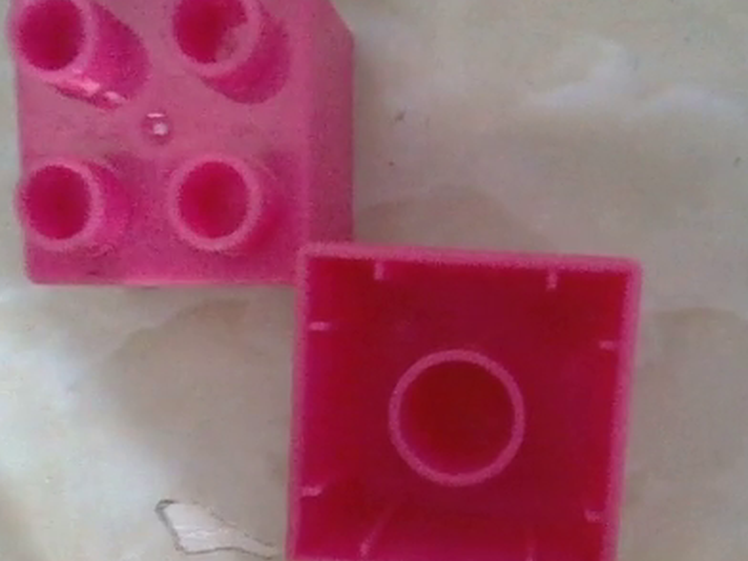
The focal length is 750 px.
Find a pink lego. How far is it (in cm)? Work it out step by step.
Pixel: (184, 92)
Opposite edges: (19, 126), (349, 120)
Size in pixels = √((349 − 19)² + (126 − 120)²) = 330 px
Physical size ≈ 3.5 cm
Distance = focal length × physical size / size in pixels = 750 × 3.5 / 330 = 8.0 cm
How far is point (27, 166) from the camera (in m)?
0.078
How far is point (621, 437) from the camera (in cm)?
6.8
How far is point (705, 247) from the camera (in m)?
0.088
